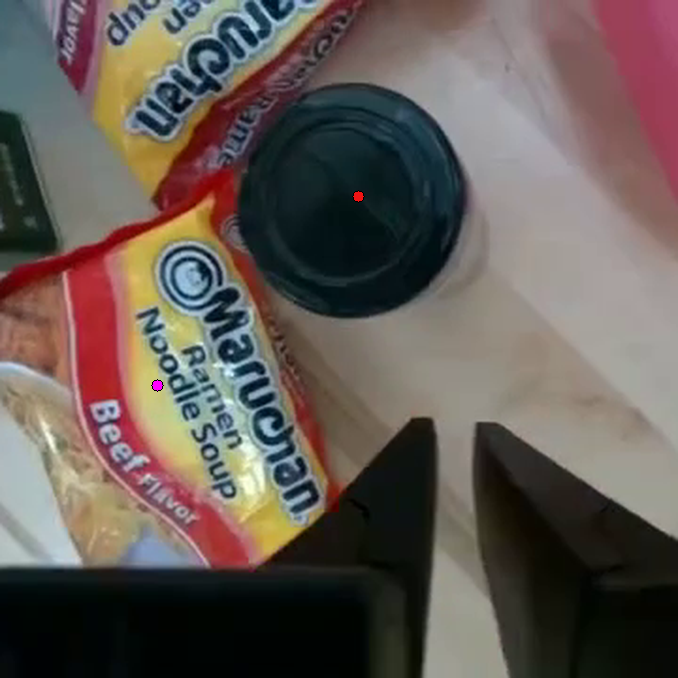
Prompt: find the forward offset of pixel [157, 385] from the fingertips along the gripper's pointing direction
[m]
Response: 0.089 m.

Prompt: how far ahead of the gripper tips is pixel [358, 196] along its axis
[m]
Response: 0.020 m.

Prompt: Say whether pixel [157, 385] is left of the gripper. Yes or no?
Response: Yes.

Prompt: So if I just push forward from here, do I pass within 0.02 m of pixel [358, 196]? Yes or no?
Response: No.

